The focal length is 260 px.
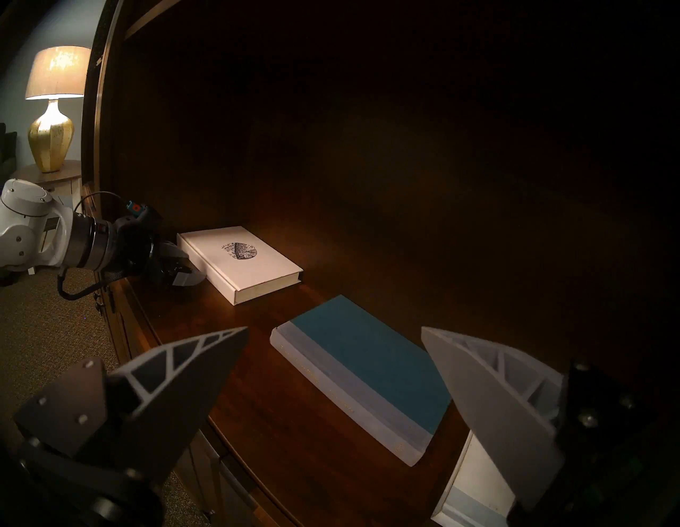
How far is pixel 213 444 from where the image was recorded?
23.9 cm

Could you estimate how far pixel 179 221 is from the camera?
52.7cm

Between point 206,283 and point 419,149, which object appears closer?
point 419,149

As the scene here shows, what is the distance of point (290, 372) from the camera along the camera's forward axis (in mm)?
340

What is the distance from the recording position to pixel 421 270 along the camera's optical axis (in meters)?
0.38

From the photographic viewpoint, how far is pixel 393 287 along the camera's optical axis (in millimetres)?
413

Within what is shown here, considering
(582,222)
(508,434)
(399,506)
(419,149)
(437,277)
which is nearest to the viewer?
(508,434)

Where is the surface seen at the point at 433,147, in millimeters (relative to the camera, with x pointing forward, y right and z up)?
(328, 130, 152)

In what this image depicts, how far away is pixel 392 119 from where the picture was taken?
354 mm

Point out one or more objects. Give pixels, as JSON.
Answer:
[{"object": "pale blue edge band", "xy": [473, 509]}]

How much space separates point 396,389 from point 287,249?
13.87 inches

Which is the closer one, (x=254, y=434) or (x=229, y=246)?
(x=254, y=434)

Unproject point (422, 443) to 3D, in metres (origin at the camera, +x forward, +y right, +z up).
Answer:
(0.258, 0.095, -0.199)

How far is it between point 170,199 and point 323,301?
36.9 centimetres

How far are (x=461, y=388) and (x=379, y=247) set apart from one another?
33.7 centimetres

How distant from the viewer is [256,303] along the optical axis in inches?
17.61

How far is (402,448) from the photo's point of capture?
0.26 meters

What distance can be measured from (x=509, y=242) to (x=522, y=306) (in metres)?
0.08
